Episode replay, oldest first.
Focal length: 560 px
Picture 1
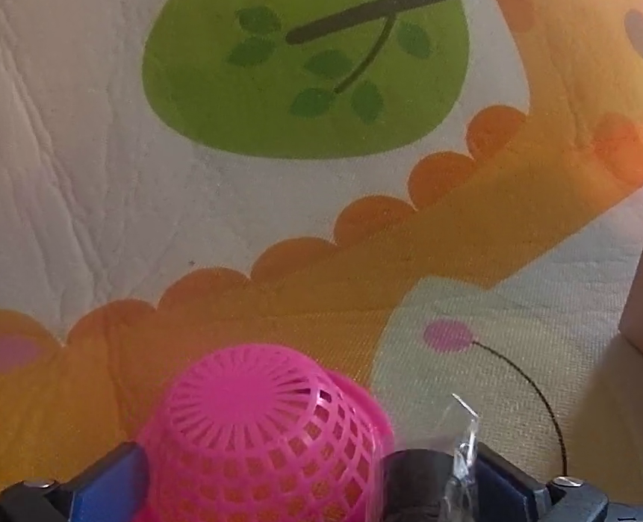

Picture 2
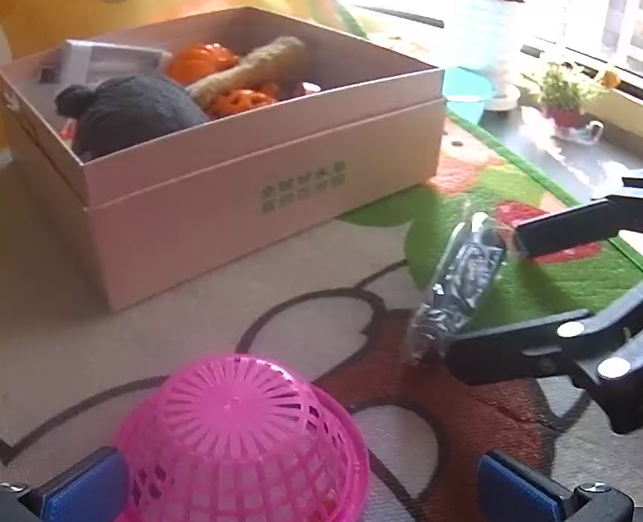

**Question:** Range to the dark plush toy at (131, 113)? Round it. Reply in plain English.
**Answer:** The camera's distance to the dark plush toy at (131, 113) comes out to 23 cm.

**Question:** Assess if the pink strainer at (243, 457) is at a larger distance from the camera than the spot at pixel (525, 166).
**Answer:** no

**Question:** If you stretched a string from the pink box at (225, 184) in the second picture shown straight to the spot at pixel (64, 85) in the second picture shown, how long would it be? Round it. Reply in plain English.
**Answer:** distance from the pink box at (225, 184) in the second picture shown to the spot at pixel (64, 85) in the second picture shown is roughly 17 cm

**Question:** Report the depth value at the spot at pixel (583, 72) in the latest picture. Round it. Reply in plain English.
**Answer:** The range from the camera to the spot at pixel (583, 72) in the latest picture is 179 cm.

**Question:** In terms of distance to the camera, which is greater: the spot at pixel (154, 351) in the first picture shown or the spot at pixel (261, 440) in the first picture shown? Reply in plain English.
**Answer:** Checking the spot at pixel (154, 351) in the first picture shown against the spot at pixel (261, 440) in the first picture shown, the farther from the camera turns out to be the spot at pixel (154, 351) in the first picture shown.

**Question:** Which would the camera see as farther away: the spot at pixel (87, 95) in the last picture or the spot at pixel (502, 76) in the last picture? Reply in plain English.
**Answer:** Of the two, the spot at pixel (87, 95) in the last picture and the spot at pixel (502, 76) in the last picture, the farther is the spot at pixel (502, 76) in the last picture.

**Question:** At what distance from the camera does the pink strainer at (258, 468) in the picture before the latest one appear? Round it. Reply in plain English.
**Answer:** The distance from the camera to the pink strainer at (258, 468) in the picture before the latest one is 12 cm.

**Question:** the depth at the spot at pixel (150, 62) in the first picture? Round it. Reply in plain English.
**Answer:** The distance from the camera to the spot at pixel (150, 62) in the first picture is 25 cm.

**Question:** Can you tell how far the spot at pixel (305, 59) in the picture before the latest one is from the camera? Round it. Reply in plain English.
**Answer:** The spot at pixel (305, 59) in the picture before the latest one is at a depth of 25 cm.

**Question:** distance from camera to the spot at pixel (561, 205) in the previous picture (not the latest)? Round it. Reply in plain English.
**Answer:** Along the camera's viewing axis, the spot at pixel (561, 205) in the previous picture (not the latest) is 26 cm out.

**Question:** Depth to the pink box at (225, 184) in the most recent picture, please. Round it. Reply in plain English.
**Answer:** The z-distance from the camera to the pink box at (225, 184) in the most recent picture is 22 cm.

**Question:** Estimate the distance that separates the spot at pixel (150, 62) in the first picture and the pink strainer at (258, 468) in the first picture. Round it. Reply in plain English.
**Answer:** The actual distance between the spot at pixel (150, 62) in the first picture and the pink strainer at (258, 468) in the first picture is close to 20 cm.

